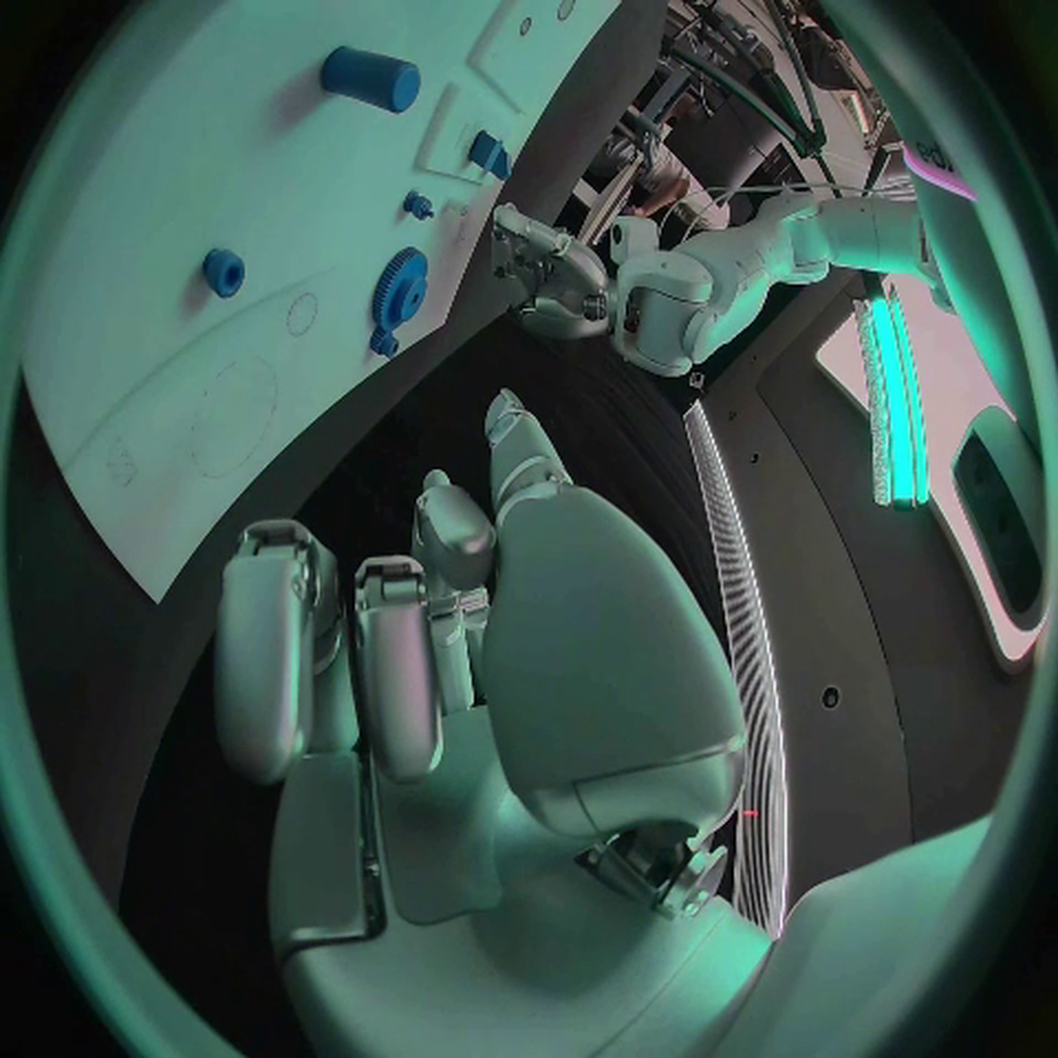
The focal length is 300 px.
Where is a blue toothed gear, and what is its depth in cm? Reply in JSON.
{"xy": [402, 285], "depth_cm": 19.6}
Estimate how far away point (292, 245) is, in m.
0.093
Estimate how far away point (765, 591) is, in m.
1.300
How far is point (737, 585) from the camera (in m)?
1.461
